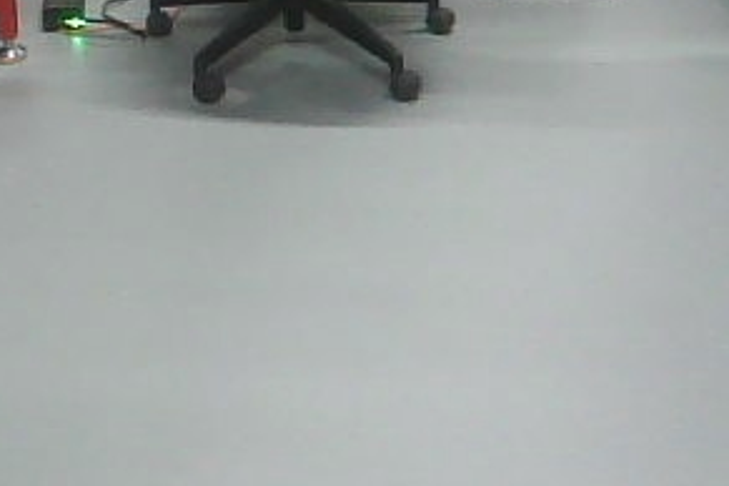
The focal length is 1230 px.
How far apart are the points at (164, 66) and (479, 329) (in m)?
1.09
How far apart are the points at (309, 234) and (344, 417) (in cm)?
46.1
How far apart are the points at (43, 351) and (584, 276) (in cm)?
77.9
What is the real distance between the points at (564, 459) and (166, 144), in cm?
102.9
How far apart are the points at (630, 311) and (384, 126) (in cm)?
67.7
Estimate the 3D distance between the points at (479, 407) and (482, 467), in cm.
9.8
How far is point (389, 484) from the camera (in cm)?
139.9
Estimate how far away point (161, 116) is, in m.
2.33
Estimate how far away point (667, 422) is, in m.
1.48
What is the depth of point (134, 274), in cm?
181.8
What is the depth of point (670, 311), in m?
1.68
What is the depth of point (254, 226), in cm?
198.0
